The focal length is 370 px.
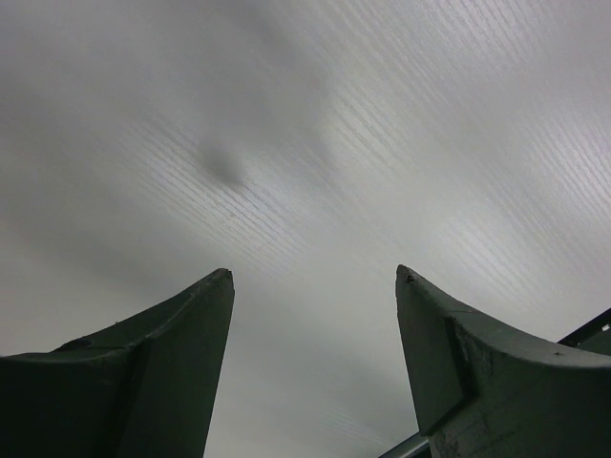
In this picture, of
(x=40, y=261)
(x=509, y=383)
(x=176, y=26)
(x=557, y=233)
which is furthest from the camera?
(x=557, y=233)

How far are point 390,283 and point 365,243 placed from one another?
3.6 centimetres

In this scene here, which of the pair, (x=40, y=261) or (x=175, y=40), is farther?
(x=40, y=261)

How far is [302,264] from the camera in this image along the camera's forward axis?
21.0 centimetres

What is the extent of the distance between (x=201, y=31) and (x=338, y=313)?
0.17 meters

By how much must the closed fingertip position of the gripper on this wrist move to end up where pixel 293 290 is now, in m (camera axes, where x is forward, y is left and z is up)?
(0.069, 0.011, -0.017)

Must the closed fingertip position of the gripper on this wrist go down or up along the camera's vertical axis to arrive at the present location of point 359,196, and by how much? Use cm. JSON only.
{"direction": "up", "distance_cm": 3.6}

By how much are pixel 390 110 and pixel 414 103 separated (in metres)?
0.01

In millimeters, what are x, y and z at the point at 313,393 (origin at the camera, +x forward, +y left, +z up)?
(272, -2, -120)

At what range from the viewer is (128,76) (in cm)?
14.9

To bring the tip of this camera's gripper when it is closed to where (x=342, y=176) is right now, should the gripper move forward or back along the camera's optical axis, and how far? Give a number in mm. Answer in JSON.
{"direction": "forward", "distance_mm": 36}

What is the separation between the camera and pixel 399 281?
0.14 metres

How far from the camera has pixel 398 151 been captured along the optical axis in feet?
0.60

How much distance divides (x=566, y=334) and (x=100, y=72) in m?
0.34

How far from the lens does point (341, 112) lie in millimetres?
168

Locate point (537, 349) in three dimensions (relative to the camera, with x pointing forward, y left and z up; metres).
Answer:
(0.069, -0.042, -0.022)

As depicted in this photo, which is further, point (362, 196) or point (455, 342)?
point (362, 196)

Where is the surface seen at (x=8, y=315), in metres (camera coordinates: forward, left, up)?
(0.200, 0.164, -0.047)

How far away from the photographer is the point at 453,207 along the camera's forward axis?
0.20m

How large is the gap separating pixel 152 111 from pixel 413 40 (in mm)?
115

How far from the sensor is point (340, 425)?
0.975 feet

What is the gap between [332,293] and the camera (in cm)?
22.4

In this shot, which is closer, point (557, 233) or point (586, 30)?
point (586, 30)

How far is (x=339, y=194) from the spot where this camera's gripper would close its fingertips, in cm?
5.7

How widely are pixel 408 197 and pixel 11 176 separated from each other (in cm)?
18.6

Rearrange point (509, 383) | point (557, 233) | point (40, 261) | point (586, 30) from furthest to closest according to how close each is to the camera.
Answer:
point (557, 233), point (40, 261), point (586, 30), point (509, 383)

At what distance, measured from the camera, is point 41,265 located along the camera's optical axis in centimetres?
18.8
